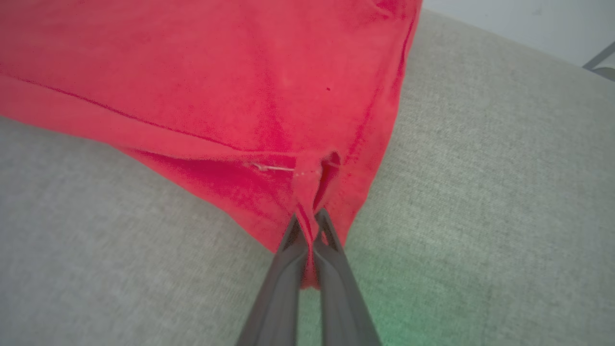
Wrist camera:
### Does the camera see the surface at (189, 248) at a greater distance than the surface at (565, 39)?
[A] Yes
[B] No
B

### Please identify which of the surface at (462, 138) and the surface at (153, 261) is nearest the camera.
[A] the surface at (153, 261)
[B] the surface at (462, 138)
A

### If I'm looking through this camera, how far away is the surface at (555, 312)?
[A] 1.13 m
[B] 0.52 m
[C] 0.11 m
[D] 0.24 m
C

### How far do you reckon the surface at (100, 295) is from the surface at (511, 328)?
[A] 0.10 m
[B] 0.19 m
B

### please estimate depth for the surface at (511, 328)
[A] 0.03 m
[B] 0.11 m
[C] 0.06 m
B

### Please report the distance between the lens and the surface at (100, 295).
[A] 0.10 m
[B] 0.19 m
A

